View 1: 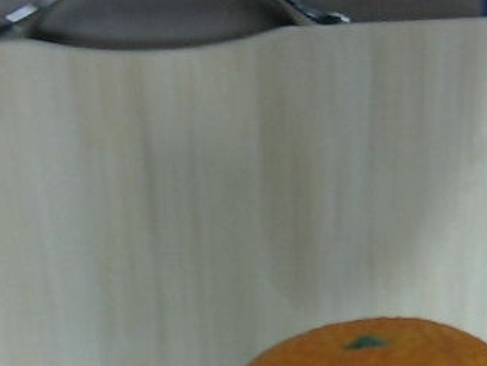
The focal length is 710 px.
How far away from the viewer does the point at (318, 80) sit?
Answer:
9.8 in.
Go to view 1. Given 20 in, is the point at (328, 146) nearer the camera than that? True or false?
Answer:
True.
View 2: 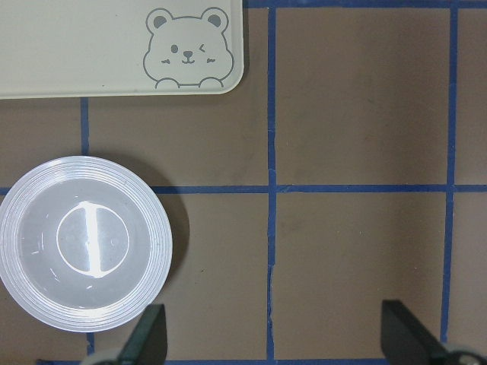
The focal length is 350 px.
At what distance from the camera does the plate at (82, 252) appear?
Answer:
18.5 in.
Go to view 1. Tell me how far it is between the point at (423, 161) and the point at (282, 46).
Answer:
2.6 in.
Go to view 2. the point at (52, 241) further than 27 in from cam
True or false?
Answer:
False.
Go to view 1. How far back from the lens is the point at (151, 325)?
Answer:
10.1 in.
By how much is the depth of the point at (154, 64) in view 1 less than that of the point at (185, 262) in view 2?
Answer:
9.3 in.
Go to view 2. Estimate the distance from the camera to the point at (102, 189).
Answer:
17.7 in.
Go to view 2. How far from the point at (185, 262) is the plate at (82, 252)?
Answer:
5.4 in.
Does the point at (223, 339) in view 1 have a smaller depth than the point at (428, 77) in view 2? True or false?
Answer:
True.
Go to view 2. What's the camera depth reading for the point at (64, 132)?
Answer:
18.3 in.
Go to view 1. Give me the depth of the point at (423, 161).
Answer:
10.2 in.
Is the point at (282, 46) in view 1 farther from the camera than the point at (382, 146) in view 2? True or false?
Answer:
False.
